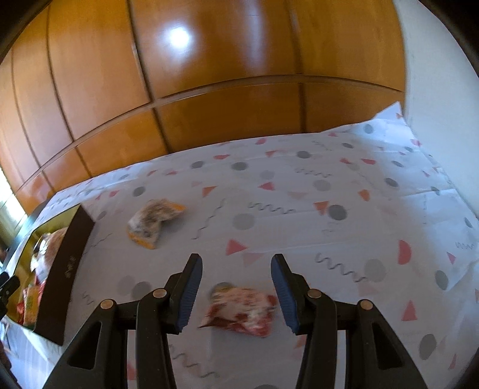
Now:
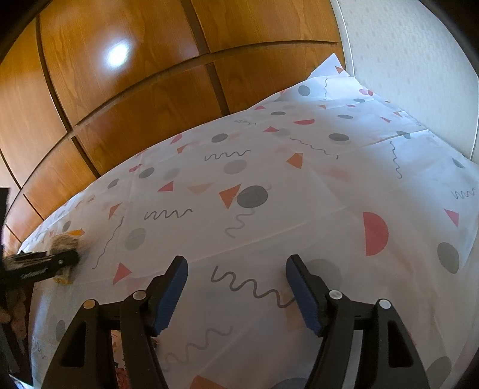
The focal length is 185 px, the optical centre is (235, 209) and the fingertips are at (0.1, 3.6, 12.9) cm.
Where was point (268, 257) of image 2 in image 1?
[349, 252]
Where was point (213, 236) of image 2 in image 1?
[314, 233]
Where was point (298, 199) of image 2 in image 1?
[366, 222]
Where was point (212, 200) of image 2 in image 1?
[309, 207]
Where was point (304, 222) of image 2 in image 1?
[368, 236]
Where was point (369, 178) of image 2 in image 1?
[406, 219]
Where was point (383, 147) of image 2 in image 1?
[419, 199]
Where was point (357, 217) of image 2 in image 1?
[396, 241]
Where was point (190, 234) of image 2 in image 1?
[297, 228]
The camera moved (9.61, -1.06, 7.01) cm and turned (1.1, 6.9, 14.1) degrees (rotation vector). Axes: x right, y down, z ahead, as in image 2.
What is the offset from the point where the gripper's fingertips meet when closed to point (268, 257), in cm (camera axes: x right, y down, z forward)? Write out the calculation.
Same point in image 1: (349, 252)
Lens distortion: too large to triangulate
Depth ~ 12.7 cm
Right of the camera = (x - centre x) * depth / focal length = (268 - 235) * 12.7 / 185 = 2.3 cm
Down from the camera = (y - centre y) * depth / focal length = (257 - 209) * 12.7 / 185 = 3.3 cm
Offset = (right, down, depth) - fingertips = (2.3, 3.3, 12.7) - (0.1, 3.6, 12.9) = (2.2, -0.3, -0.2) cm
Between the fingers? maybe
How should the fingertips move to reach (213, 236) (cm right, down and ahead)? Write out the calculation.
Same point in image 1: (314, 233)
Lens distortion: too large to triangulate
Depth ~ 15.5 cm
Right of the camera = (x - centre x) * depth / focal length = (213 - 235) * 15.5 / 185 = -1.8 cm
Down from the camera = (y - centre y) * depth / focal length = (236 - 209) * 15.5 / 185 = 2.3 cm
Offset = (right, down, depth) - fingertips = (-1.8, 2.3, 15.5) - (0.1, 3.6, 12.9) = (-1.9, -1.3, 2.6) cm
Between the fingers? no
